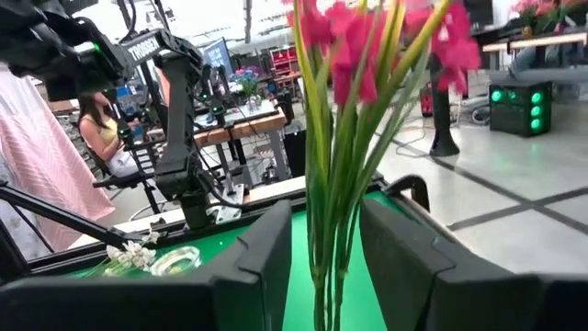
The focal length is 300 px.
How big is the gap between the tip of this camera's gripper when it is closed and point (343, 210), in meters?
0.008

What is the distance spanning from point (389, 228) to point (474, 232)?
2.008 meters

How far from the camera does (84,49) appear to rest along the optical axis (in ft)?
1.210

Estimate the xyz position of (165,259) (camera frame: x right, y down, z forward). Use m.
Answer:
(-0.220, 0.166, 0.512)

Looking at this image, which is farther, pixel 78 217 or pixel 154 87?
pixel 154 87

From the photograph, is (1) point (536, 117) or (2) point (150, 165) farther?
(1) point (536, 117)

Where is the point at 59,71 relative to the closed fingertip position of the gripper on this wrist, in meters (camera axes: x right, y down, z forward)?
(-0.285, -0.127, 0.235)

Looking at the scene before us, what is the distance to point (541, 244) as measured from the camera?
1.539m

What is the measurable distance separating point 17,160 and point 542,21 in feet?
16.519

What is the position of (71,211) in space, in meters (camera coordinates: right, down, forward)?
(-0.426, 0.093, 0.565)

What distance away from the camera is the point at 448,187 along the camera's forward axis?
2.302 metres

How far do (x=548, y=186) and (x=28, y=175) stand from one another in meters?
4.109

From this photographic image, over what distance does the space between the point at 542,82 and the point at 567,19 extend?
2.157 ft

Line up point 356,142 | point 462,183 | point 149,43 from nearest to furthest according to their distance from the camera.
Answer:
point 356,142 → point 149,43 → point 462,183

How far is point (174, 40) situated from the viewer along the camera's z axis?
574 mm

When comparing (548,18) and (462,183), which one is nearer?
(462,183)

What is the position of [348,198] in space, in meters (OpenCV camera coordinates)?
(0.020, 0.012, 0.108)

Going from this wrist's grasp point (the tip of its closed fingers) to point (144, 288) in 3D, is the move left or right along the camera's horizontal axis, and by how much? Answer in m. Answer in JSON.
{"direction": "left", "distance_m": 0.027}

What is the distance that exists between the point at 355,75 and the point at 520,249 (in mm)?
1915

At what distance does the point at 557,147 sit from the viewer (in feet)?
8.198

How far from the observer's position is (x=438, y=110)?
2843mm

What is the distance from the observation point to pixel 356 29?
0.091 metres

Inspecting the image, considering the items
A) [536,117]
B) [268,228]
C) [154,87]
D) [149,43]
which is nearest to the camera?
[268,228]

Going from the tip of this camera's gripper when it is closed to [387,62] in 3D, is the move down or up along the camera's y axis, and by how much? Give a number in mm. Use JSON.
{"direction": "up", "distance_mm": 50}

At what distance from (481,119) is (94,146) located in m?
3.948

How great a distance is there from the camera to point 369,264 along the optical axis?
9.4 centimetres

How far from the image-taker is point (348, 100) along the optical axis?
94 mm
